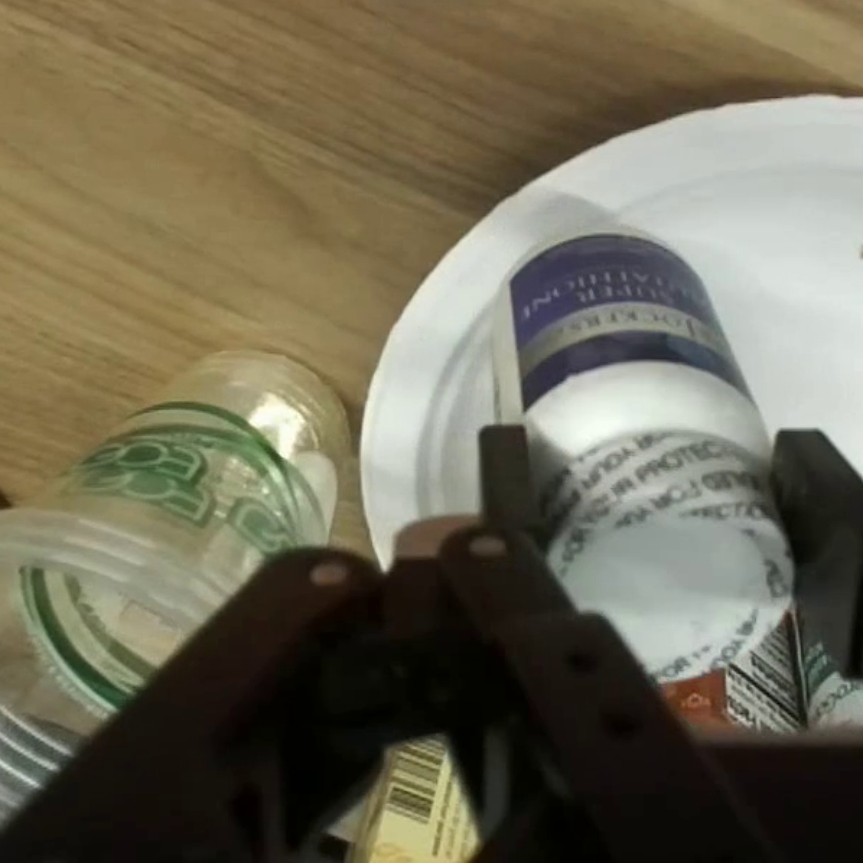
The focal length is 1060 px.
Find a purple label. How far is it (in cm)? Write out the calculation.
Position in the image: (609, 298)
Edge pixels: (513, 323), (713, 312)
Size in the image = √((713 − 513)² + (323 − 312)²) = 200 px
True size ≈ 3.8 cm
Distance = focal length × true size / size in the image = 1060 × 3.8 / 200 = 20.1 cm
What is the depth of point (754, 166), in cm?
23.2
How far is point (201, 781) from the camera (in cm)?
8.8
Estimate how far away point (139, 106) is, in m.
0.271
